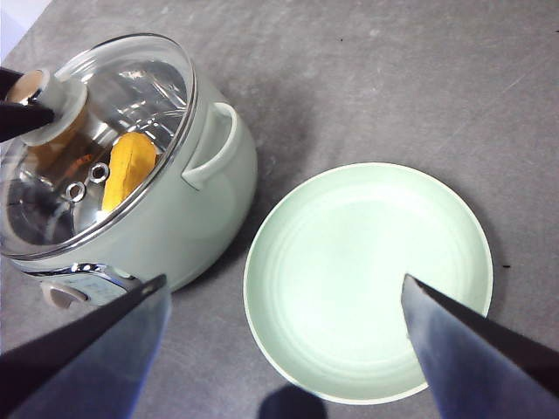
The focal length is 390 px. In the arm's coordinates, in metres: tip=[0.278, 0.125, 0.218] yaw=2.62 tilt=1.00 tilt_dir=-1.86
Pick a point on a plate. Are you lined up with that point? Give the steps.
Plate: at (366, 280)
Going straight down, the gripper lands at: (372, 386)
Error right in the picture ≈ 0.004 m
Error up in the picture ≈ 0.084 m
Picture right, in the arm's axes = (cos(yaw), sin(yaw)) = (cos(2.62), sin(2.62)) = (-0.867, 0.498)
Picture up, in the arm's axes = (-sin(yaw), cos(yaw)) = (-0.498, -0.867)
Move = error right × picture right + error up × picture up = 0.004 × (-0.867, 0.498) + 0.084 × (-0.498, -0.867) = (-0.045, -0.071) m
New position = tip + move = (0.278, 0.125) + (-0.045, -0.071) = (0.233, 0.054) m
Distance to move = √((-0.045)² + (-0.071)²) = 0.084 m
Lined up (within 0.02 m)? 0.084 ≥ 0.02, so no
